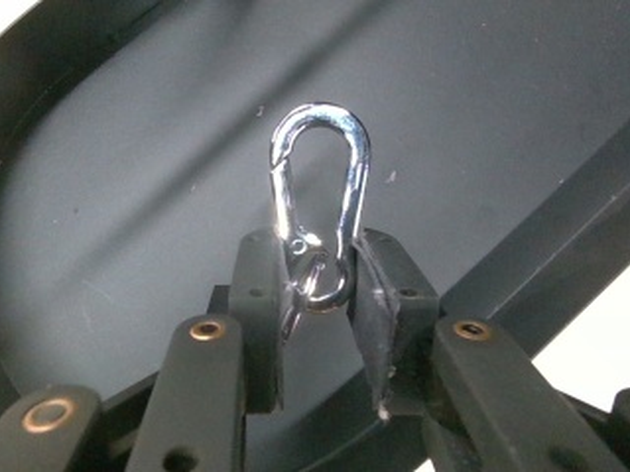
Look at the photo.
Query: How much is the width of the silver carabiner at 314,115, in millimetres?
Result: Roughly 20 mm.
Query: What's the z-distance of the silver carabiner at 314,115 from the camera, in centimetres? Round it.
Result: The depth is 10 cm.
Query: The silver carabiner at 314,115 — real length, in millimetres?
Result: around 47 mm
